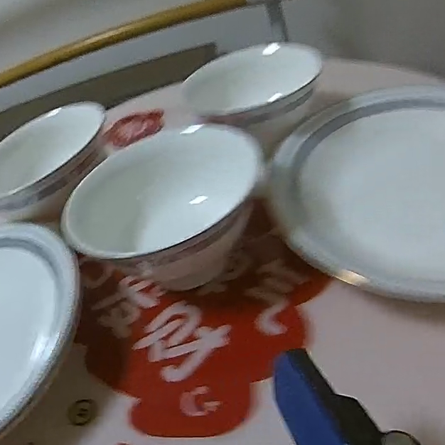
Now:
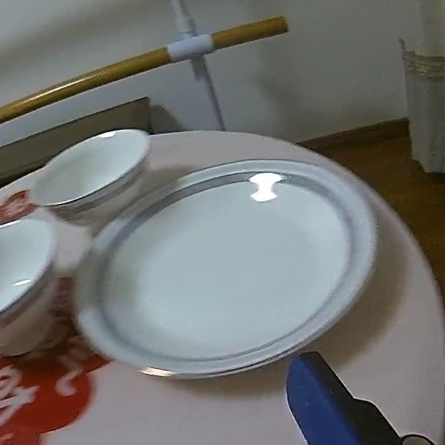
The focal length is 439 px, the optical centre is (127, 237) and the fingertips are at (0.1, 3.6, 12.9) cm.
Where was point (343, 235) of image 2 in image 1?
out of view
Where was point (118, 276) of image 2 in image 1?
[311, 195]
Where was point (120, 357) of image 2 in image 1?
[355, 277]
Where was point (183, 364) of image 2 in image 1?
[430, 286]
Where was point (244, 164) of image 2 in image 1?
[417, 91]
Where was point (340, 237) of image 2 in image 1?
out of view
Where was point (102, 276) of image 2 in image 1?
[295, 193]
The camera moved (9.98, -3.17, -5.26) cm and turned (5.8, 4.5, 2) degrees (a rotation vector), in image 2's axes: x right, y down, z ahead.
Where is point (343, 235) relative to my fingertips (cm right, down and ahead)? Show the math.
Same point in image 1: out of view, so can't triangulate
Estimated depth ≈ 26.7 cm
Right of the camera ≈ 14.4 cm
Down from the camera ≈ -0.1 cm
From the fingertips = (right, down, depth) − fingertips = (14.4, -0.1, 26.7) − (0.1, 3.6, 12.9) = (14.3, -3.7, 13.8) cm
Between the fingers? no
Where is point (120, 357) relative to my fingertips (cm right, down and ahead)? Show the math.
Same point in image 1: (355, 277)
Lens distortion: too large to triangulate
Estimated depth ≈ 24.3 cm
Right of the camera ≈ -0.4 cm
Down from the camera ≈ 6.8 cm
From the fingertips = (right, down, depth) − fingertips = (-0.4, 6.8, 24.3) − (0.1, 3.6, 12.9) = (-0.5, 3.2, 11.4) cm
Between the fingers? no
